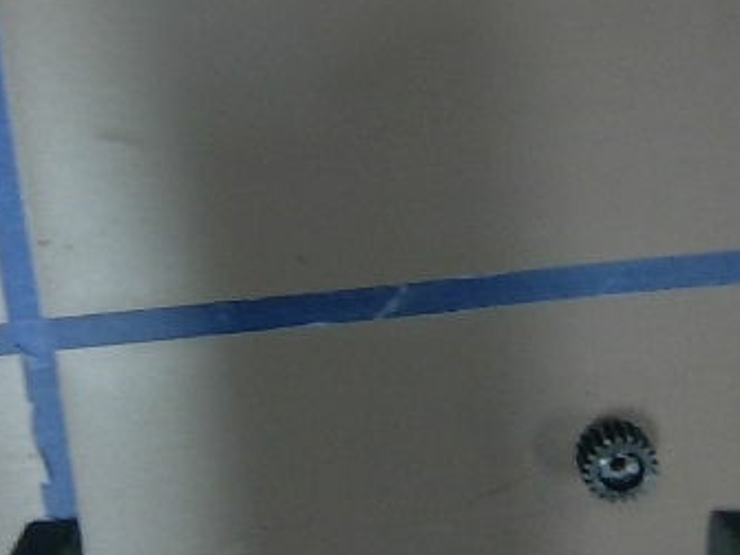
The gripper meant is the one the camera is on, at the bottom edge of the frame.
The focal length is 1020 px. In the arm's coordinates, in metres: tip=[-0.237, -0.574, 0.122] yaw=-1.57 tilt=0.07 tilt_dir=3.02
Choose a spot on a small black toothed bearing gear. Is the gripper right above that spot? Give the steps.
Small black toothed bearing gear: pixel (619, 467)
Going straight down, the gripper lands at: (359, 285)
Gap right in the image ≈ 0.074 m
Gap up in the image ≈ -0.054 m
Image right, in the arm's axes = (cos(yaw), sin(yaw)) = (cos(-1.57), sin(-1.57)) = (0.001, -1.000)
Image up, in the arm's axes = (-sin(yaw), cos(yaw)) = (1.000, 0.001)
Move = gap right · image right + gap up · image up = 0.074 · (0.001, -1.000) + (-0.054) · (1.000, 0.001) = (-0.054, -0.074) m
Goal = tip + move = (-0.237, -0.574) + (-0.054, -0.074) = (-0.291, -0.648) m
Distance to move = √((-0.054)² + (-0.074)²) = 0.092 m
Lined up (within 0.02 m)? 0.092 ≥ 0.02, so no
